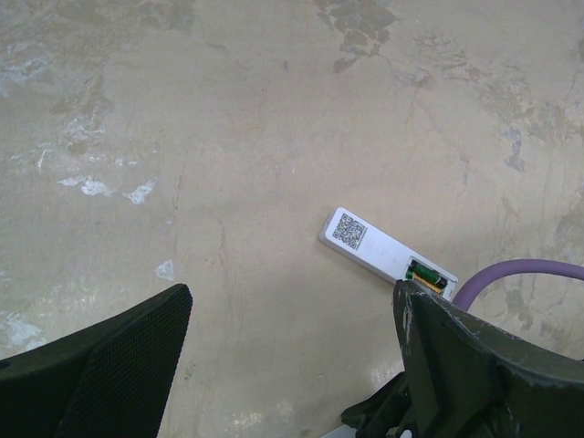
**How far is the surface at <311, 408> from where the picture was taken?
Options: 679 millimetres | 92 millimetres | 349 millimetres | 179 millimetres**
349 millimetres

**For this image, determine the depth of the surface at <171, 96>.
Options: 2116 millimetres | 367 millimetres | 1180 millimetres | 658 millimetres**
367 millimetres

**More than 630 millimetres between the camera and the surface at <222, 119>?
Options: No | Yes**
No

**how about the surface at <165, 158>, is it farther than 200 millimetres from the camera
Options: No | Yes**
Yes

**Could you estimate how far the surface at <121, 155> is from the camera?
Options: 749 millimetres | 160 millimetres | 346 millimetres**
346 millimetres

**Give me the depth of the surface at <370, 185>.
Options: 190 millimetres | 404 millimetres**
404 millimetres

